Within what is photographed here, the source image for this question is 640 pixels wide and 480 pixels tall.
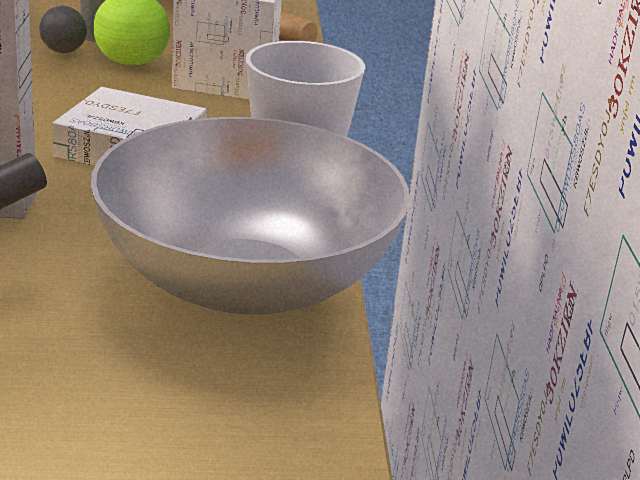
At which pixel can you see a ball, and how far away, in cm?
(63, 29), 97.7 cm

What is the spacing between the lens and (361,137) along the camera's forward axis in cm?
271.4

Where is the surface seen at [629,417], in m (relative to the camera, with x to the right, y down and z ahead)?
(0.171, 0.098, 0.645)

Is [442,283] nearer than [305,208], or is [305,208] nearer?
[305,208]

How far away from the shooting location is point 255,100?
78.4 centimetres

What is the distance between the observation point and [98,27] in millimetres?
964

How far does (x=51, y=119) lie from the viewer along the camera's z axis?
88.3cm

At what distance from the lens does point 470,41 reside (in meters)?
1.113

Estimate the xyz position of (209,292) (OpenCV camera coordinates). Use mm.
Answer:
(-59, 28, 621)

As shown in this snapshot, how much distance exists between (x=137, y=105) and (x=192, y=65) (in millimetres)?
104

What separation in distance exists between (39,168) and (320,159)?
18.6 centimetres

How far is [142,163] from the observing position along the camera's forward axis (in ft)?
2.383

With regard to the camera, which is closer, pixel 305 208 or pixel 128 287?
pixel 128 287

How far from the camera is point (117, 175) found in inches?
27.76

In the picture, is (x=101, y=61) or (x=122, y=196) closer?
(x=122, y=196)

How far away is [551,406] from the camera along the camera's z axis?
0.794 m

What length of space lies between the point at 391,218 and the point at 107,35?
0.375 metres

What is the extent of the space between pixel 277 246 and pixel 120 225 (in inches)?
5.50
